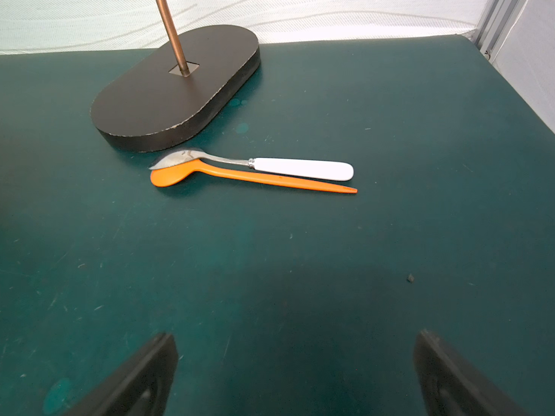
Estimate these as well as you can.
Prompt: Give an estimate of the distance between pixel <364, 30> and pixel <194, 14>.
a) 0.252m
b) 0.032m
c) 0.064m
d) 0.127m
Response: a) 0.252m

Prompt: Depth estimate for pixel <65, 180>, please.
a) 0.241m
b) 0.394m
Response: a) 0.241m

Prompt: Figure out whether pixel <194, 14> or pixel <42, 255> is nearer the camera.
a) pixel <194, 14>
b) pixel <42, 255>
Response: b) pixel <42, 255>

